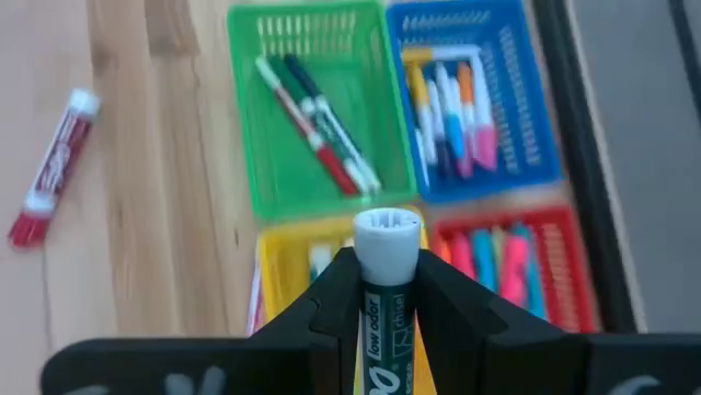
In the real world, the longest dimension of the red marker at 27,232 is about 0.12 metres.
The scene depth at the green marker at 292,88 is 0.29 metres.
Along the camera's viewing axis, the red marker at 27,232 is 0.25 metres out.
